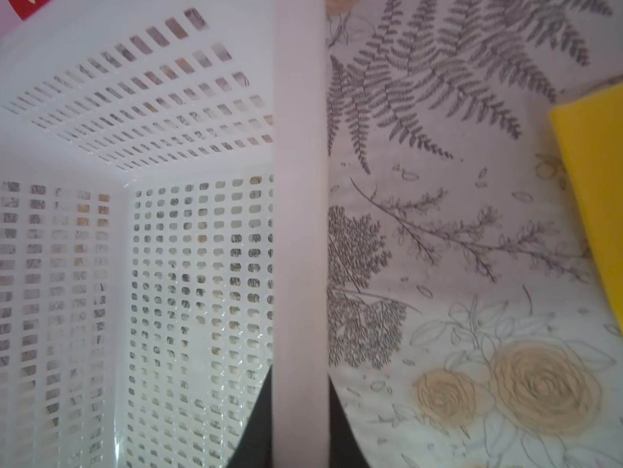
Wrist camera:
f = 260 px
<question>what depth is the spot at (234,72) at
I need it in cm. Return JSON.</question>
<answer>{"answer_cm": 10.6}</answer>
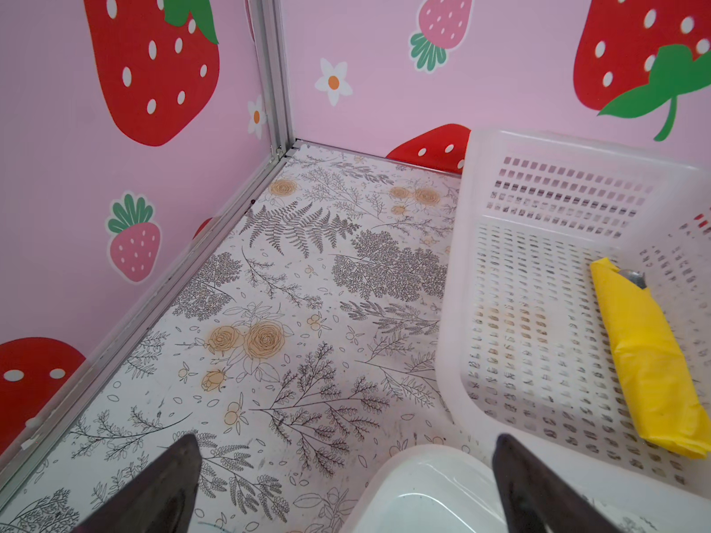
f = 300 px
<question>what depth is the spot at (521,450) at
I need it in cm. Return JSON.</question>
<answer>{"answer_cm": 8.1}</answer>
